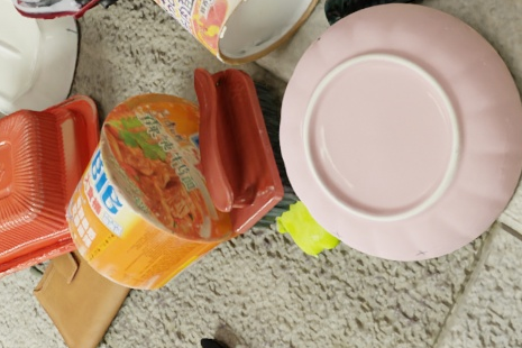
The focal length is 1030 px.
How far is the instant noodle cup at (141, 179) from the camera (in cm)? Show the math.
Edge pixels: (151, 94), (151, 289)
True size across the view: about 16.9 cm
Apparent size = 289 - 94 = 195 px
Depth = focal length * true size / apparent size = 1030 * 16.9 / 195 = 89.3 cm
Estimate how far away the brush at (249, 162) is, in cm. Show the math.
Edge pixels: (203, 69), (248, 230)
True size across the view: about 13.8 cm
Apparent size = sqrt((248 - 203)^2 + (230 - 69)^2) = 167 px
Depth = focal length * true size / apparent size = 1030 * 13.8 / 167 = 85.1 cm
